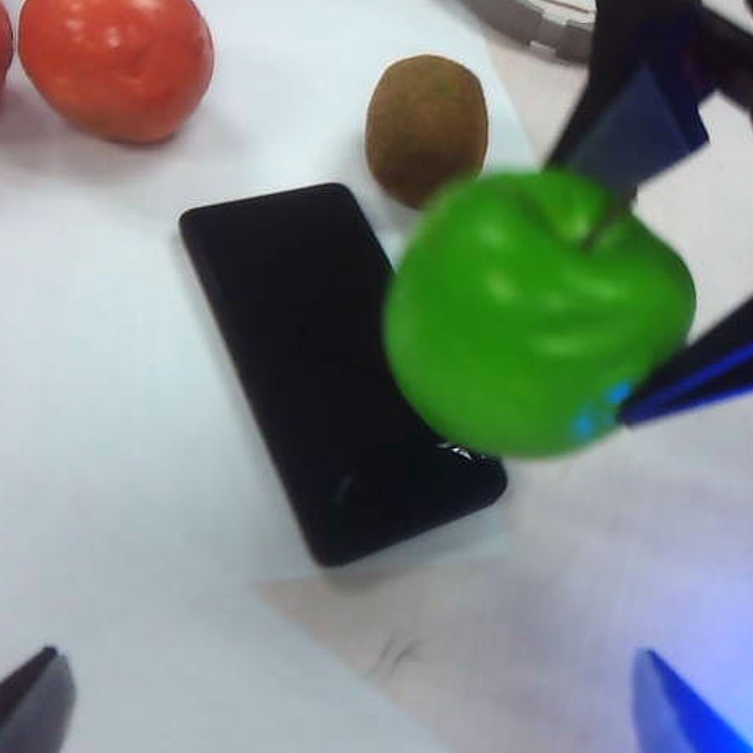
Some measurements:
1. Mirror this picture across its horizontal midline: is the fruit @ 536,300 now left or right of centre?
Right.
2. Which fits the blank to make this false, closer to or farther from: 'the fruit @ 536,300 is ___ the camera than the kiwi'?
Farther from.
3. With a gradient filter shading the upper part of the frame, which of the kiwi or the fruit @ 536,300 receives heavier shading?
The kiwi.
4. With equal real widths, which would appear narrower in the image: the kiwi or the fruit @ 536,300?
The kiwi.
